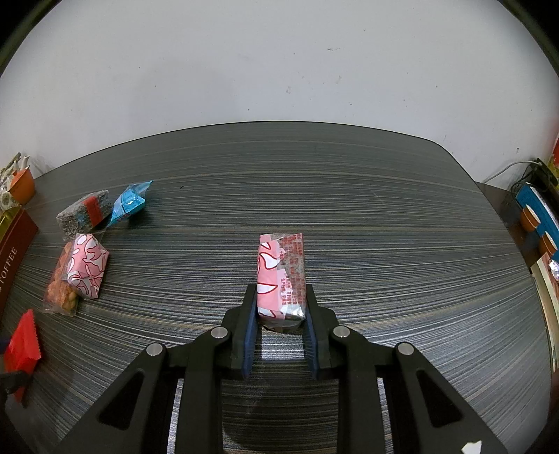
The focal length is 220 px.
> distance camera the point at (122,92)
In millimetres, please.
Approx. 237 mm
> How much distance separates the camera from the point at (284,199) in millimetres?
Approx. 188 mm
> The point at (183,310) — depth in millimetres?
Approx. 121 mm
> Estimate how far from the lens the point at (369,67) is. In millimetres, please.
Approx. 232 mm
